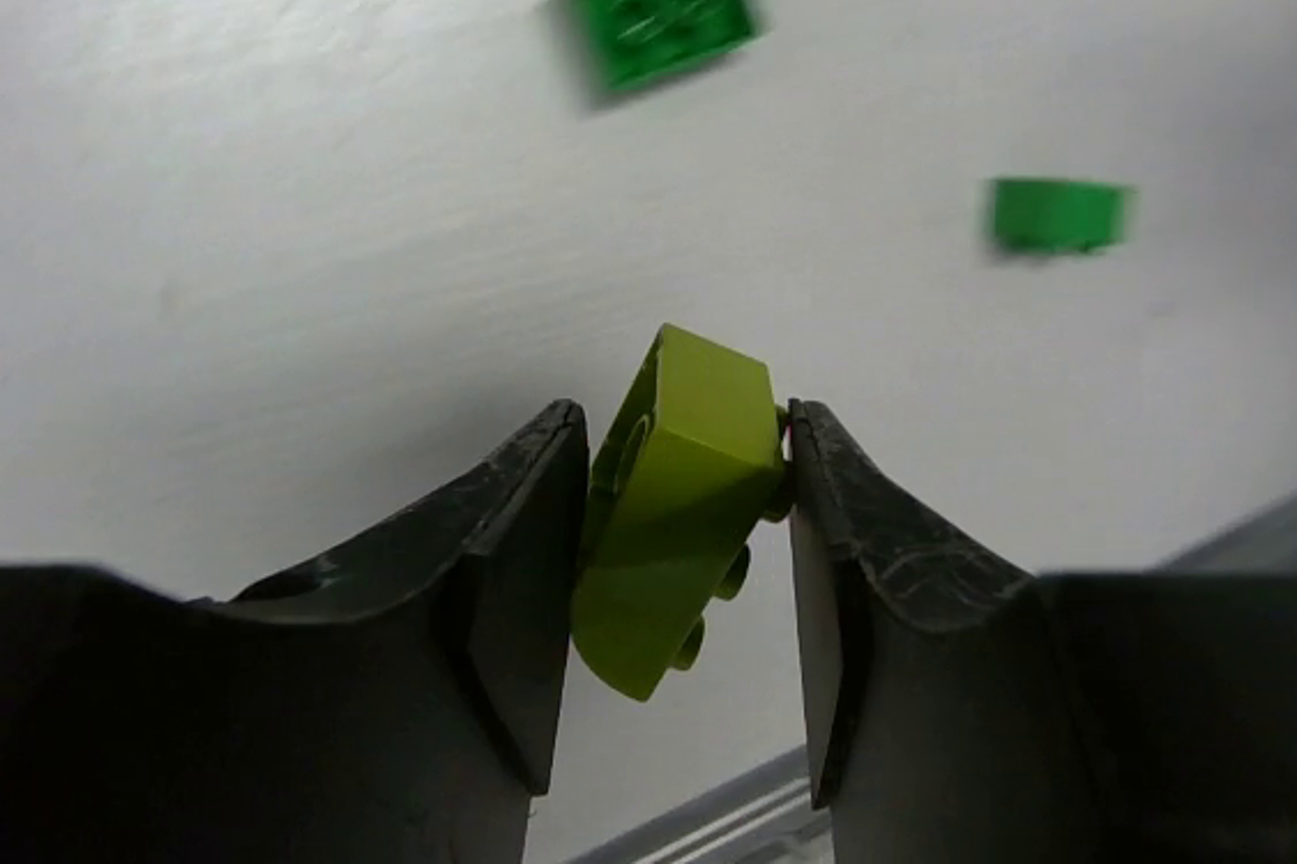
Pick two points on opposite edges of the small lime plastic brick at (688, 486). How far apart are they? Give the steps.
Real size ≈ 5.5 cm
Opposite edges: (596, 673), (752, 360)
Size in the image = √((752 − 596)² + (673 − 360)²) = 350 px
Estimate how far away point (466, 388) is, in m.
0.251
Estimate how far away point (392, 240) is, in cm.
23.8
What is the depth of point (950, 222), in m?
0.304
